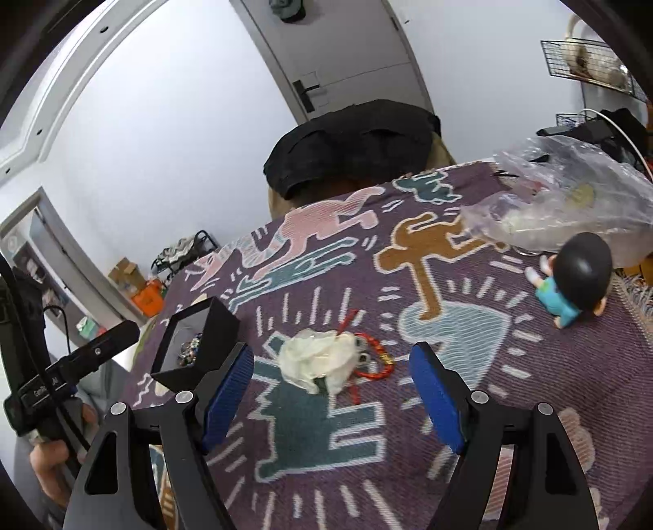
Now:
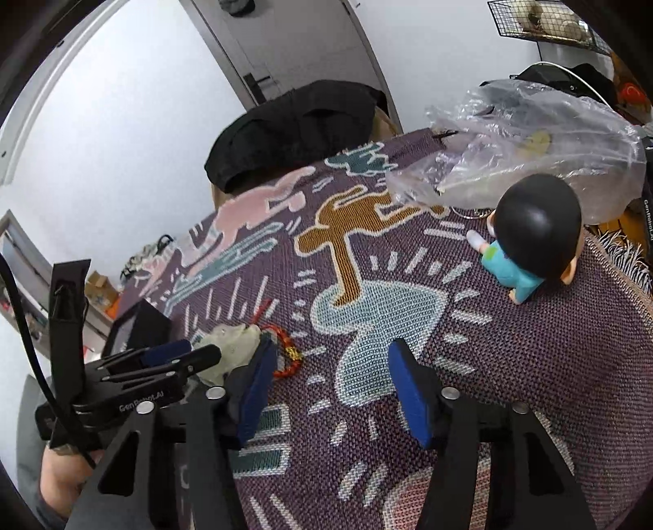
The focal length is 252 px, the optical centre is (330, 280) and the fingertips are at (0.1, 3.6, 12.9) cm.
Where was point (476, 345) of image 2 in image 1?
[531, 357]
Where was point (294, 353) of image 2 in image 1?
[388, 359]
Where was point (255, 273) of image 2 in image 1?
[335, 283]
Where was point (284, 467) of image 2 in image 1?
[381, 455]
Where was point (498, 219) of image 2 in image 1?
[556, 264]
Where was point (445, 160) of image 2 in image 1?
[506, 200]
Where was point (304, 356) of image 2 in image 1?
[395, 362]
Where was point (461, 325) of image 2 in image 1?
[520, 342]
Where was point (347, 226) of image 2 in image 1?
[423, 250]
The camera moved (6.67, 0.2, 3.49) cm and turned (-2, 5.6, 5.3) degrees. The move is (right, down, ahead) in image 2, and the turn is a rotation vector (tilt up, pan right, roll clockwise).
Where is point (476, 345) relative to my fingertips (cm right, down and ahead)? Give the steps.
In image 1: (531, 357)
Lens distortion: too large to triangulate
Estimated depth: about 14.3 cm
Right of the camera: about 9.7 cm
Down from the camera: about 4.3 cm
From the fingertips = (right, down, depth) - fingertips = (9.7, 4.3, 14.3) - (0.1, 3.6, 12.9) = (9.6, 0.7, 1.4) cm
Would the fingertips close on that exact spot? no
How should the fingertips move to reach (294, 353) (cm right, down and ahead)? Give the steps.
In image 1: (388, 359)
Lens distortion: small
Without the rotation = (388, 359) rotated by (2, -5.6, -5.3) degrees = (369, 344)
Parallax in x = 369 - 294 = 75 px
Pixels from centre = 369 - 330 = 39 px
Depth = (focal length * move right - pixels from centre * move ahead) / parallax = (252 * 6.67 - 39 * 3.49) / 75 = (1680.84 - 136.11) / 75 = 1544.73 / 75 = 20.6 cm
Right of the camera: about -3.0 cm
Down from the camera: about 6.2 cm
From the fingertips = (right, down, depth) - fingertips = (-3.0, 6.2, 20.6) - (0.1, 3.6, 12.9) = (-3.1, 2.6, 7.7) cm
Would the fingertips close on that exact spot? no
